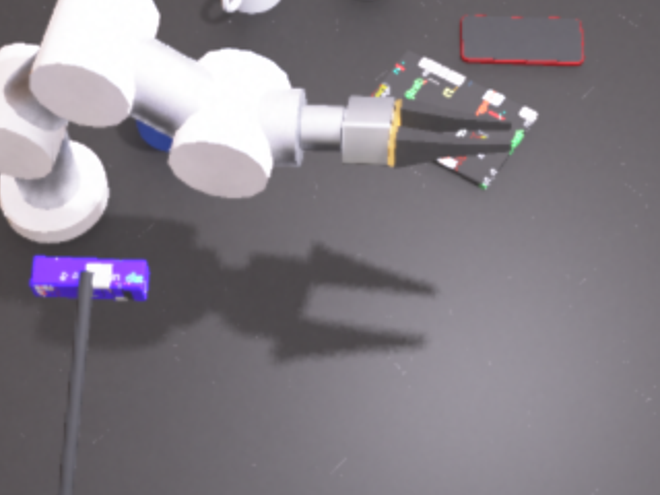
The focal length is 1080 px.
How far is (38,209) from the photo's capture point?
1.241 metres

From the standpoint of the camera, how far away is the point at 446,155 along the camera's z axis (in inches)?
39.37

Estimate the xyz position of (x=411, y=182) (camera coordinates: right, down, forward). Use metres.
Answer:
(0.096, -0.078, 1.310)

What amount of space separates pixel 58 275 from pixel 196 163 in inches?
9.21

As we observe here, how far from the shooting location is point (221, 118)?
997mm

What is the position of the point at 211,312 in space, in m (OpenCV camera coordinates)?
(-0.135, 0.074, 1.221)

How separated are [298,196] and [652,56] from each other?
1.603 feet

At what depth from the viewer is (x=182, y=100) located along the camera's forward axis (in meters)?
1.003

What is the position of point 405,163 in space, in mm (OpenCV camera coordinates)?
(68, -77, 999)

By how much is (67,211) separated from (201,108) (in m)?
0.311

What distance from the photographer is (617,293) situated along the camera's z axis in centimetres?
124.4

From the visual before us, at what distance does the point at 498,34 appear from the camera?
4.626ft

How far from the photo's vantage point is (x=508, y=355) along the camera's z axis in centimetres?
120.4

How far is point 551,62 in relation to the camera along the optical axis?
54.74 inches

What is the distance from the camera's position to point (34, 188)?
120.1cm
